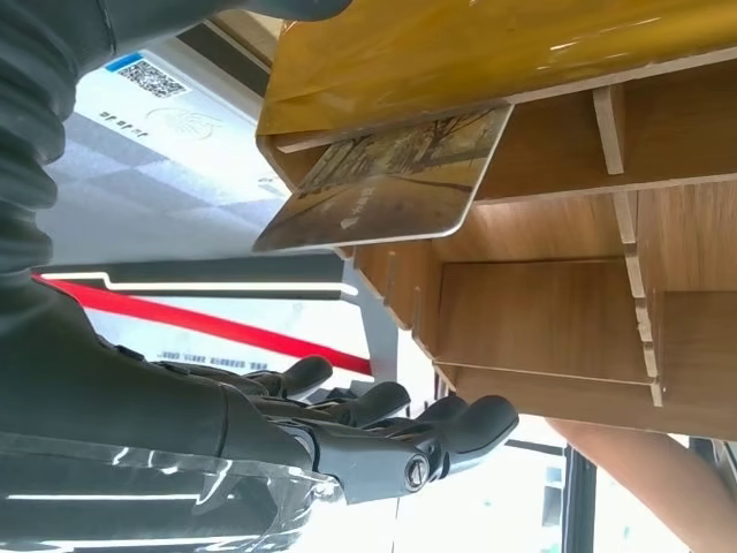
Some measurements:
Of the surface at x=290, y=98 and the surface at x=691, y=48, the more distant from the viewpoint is the surface at x=290, y=98.
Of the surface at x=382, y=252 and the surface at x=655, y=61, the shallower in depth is the surface at x=655, y=61.
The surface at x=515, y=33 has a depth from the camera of 0.117 m.
